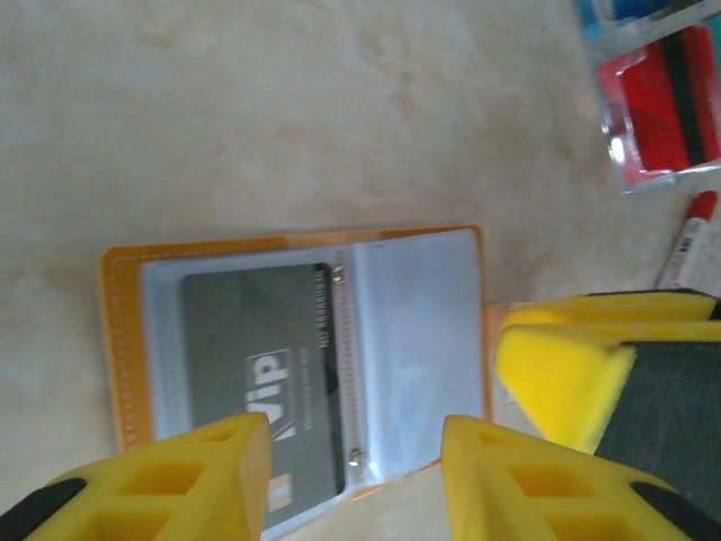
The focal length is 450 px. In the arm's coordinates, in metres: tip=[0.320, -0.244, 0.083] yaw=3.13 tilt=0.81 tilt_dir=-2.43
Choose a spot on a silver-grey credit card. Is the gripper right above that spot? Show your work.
Silver-grey credit card: pixel (259, 329)
Spot straight below the gripper: (243, 389)
Error right in the picture ≈ 0.005 m
Error up in the picture ≈ 0.019 m
Picture right, in the arm's axes = (cos(yaw), sin(yaw)) = (cos(3.13), sin(3.13)) = (-1.000, 0.012)
Picture up, in the arm's axes = (-sin(yaw), cos(yaw)) = (-0.012, -1.000)
Move = error right * picture right + error up * picture up = 0.005 * (-1.000, 0.012) + 0.019 * (-0.012, -1.000) = (-0.005, -0.019) m
New position = tip + move = (0.320, -0.244) + (-0.005, -0.019) = (0.315, -0.263) m
Distance to move = sqrt((-0.005)^2 + (-0.019)^2) = 0.01965 m
Lined up (within 0.02 m)? 0.01965 < 0.02, so yes
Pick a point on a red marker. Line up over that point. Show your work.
Red marker: pixel (682, 264)
Spot straight below the gripper: (243, 389)
Error right in the picture ≈ 0.355 m
Error up in the picture ≈ 0.055 m
Picture right, in the arm's axes = (cos(yaw), sin(yaw)) = (cos(3.13), sin(3.13)) = (-1.000, 0.012)
Picture up, in the arm's axes = (-sin(yaw), cos(yaw)) = (-0.012, -1.000)
Move = error right * picture right + error up * picture up = 0.355 * (-1.000, 0.012) + 0.055 * (-0.012, -1.000) = (-0.356, -0.051) m
New position = tip + move = (0.320, -0.244) + (-0.356, -0.051) = (-0.036, -0.295) m
Distance to move = sqrt((-0.356)^2 + (-0.051)^2) = 0.360 m
Already lined up (within 0.02 m)? 0.360 >= 0.02, so no
